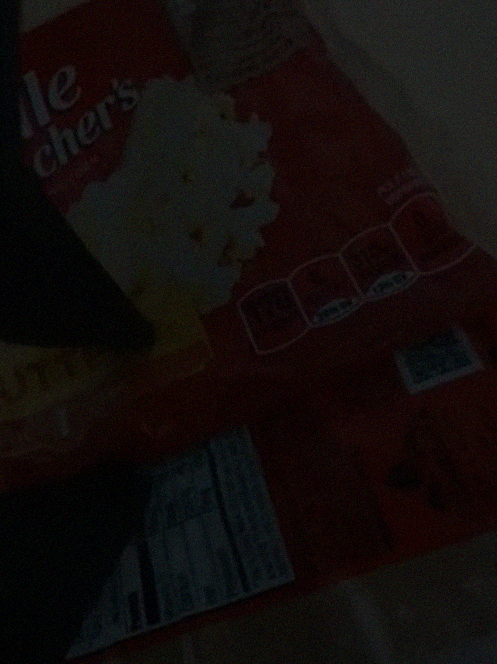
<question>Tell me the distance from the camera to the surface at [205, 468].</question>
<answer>Measured from the camera, the surface at [205, 468] is 9.6 cm away.</answer>
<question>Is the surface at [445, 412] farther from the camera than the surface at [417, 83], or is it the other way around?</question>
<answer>Comparing the surface at [417, 83] and the surface at [445, 412], the more distant object is the surface at [417, 83].</answer>
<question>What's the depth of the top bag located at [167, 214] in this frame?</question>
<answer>The camera is separated from the top bag located at [167, 214] by 11.3 cm.</answer>
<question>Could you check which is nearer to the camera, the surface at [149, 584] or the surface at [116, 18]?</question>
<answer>In this photo, of the surface at [149, 584] and the surface at [116, 18], the one closer to the camera is the surface at [149, 584].</answer>
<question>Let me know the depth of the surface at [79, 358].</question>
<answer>The surface at [79, 358] is at a depth of 10.5 cm.</answer>
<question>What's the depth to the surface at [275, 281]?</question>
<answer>The camera sees the surface at [275, 281] at a depth of 10.3 cm.</answer>
